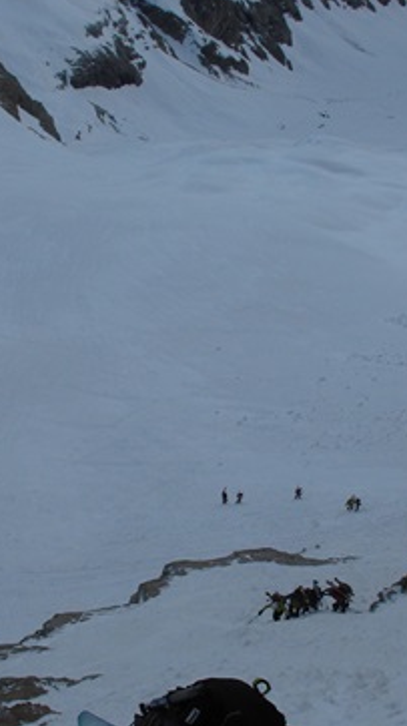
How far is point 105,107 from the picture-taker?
69.0m

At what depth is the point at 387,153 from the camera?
207 ft

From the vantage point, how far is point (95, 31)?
72.4 m

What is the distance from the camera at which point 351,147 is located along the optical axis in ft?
215

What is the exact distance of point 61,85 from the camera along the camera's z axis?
66.8m

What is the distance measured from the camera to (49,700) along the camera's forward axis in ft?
36.2

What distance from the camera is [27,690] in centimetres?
1156
